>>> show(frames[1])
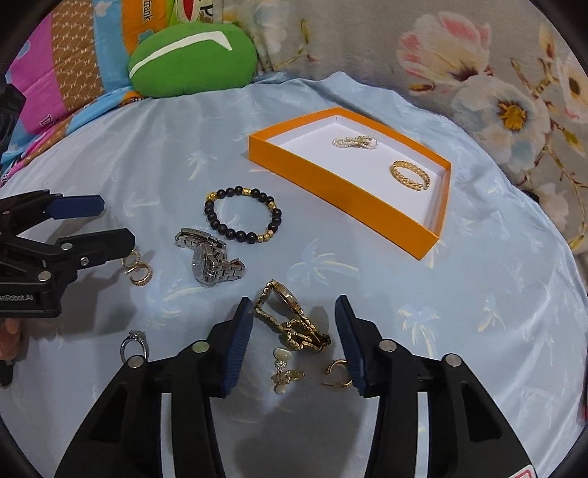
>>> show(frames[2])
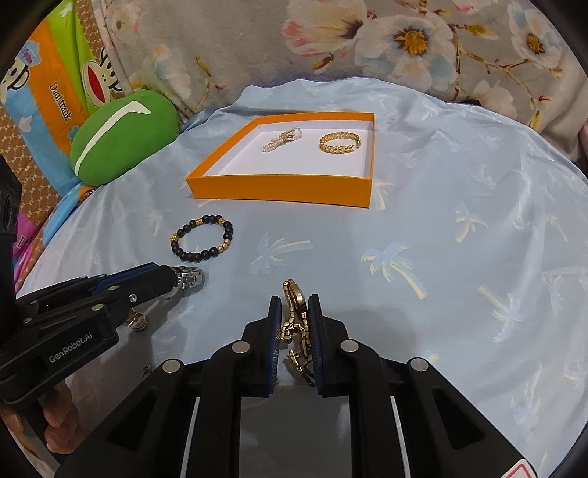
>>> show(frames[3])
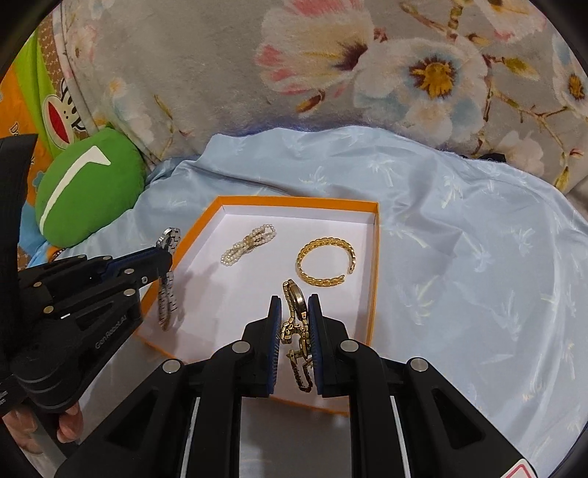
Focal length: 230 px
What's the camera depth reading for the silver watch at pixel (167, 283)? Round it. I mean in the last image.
about 16 cm
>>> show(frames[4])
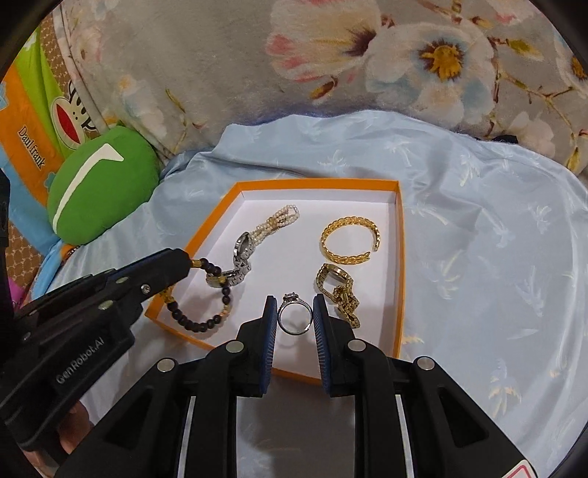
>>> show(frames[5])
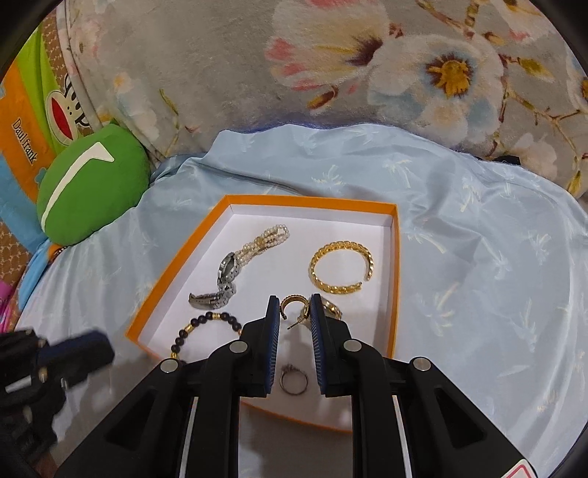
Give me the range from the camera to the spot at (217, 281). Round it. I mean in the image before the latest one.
about 21 cm
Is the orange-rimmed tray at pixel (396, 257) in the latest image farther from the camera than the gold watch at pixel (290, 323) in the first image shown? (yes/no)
yes
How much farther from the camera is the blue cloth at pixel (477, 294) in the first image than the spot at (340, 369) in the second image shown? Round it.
9 cm
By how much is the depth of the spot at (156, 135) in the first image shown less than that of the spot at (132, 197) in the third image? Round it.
15 cm
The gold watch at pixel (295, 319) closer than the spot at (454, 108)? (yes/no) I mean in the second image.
yes
